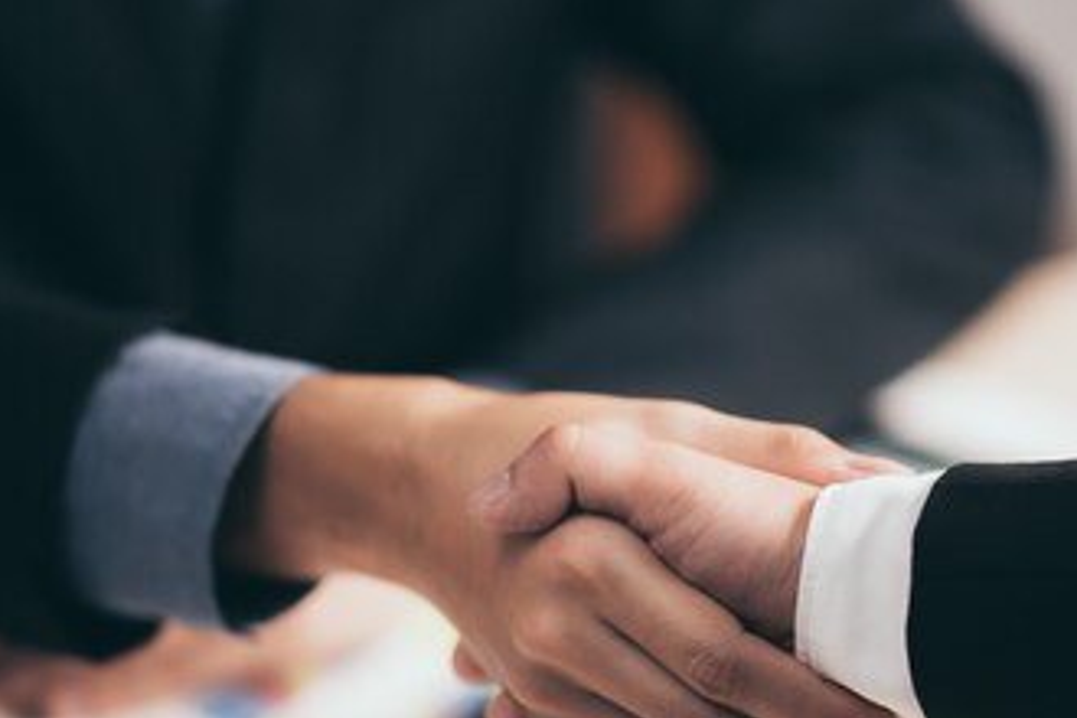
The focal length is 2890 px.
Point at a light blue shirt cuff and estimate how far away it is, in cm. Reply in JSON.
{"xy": [168, 481], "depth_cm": 97.5}
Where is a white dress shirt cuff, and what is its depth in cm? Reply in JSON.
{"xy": [863, 592], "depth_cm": 89.9}
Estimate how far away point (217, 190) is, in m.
1.277
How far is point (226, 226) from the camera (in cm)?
127.4
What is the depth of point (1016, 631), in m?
0.865
